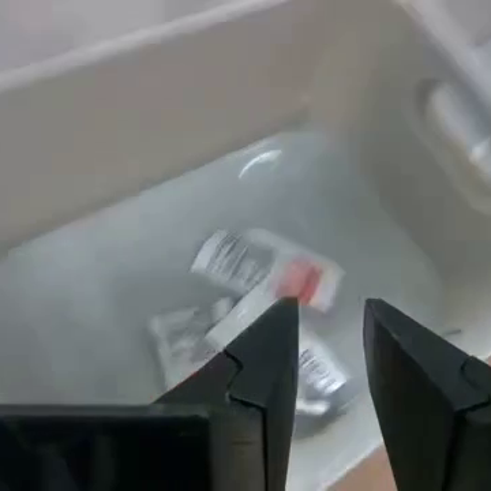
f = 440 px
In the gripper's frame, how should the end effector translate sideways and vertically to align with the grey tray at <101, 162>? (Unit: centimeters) 8.1 centimeters to the left, 3.0 centimeters up
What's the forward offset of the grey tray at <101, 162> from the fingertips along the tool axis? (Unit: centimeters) 6.5 centimeters
